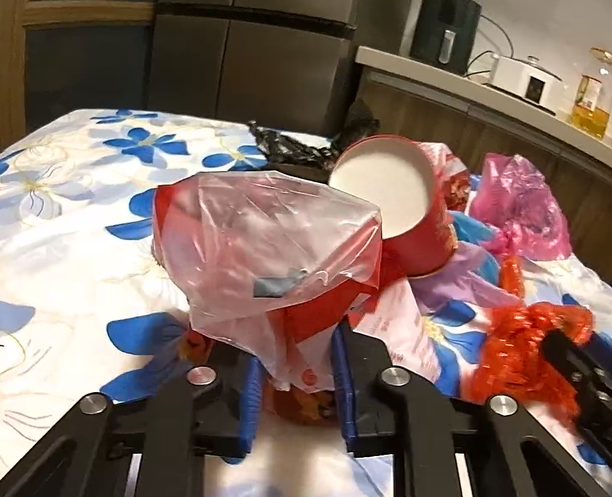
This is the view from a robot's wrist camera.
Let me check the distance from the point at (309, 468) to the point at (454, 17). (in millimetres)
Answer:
1330
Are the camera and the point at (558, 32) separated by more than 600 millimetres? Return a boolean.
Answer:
True
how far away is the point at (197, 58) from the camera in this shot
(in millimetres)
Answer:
974
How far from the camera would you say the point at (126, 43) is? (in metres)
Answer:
1.001
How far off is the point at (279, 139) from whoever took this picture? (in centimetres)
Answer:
33.8
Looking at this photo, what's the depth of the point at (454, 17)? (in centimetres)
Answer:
97.4
